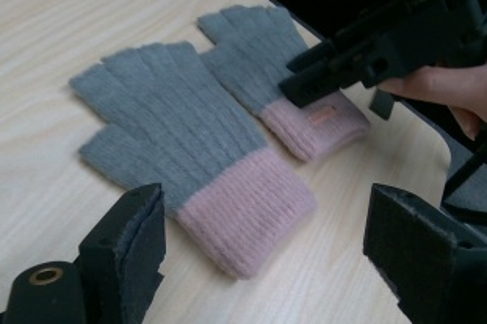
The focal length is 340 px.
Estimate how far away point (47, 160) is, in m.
0.182
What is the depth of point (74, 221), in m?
0.173
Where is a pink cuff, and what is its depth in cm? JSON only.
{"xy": [245, 212], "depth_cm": 19.0}
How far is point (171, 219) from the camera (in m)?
0.191
